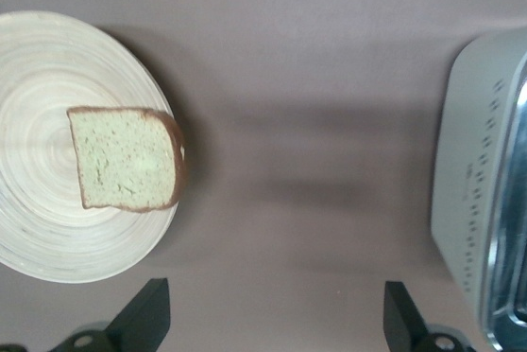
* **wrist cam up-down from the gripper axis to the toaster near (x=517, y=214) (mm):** 14 up
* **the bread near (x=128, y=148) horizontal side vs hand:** left
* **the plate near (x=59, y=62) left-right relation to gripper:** left
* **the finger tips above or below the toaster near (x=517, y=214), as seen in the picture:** below
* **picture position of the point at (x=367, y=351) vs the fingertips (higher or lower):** lower
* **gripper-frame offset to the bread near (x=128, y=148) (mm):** 187 left, 40 up and 259 forward
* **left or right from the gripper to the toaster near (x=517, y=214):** right
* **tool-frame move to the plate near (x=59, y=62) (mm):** 268 left, 137 up and 272 forward
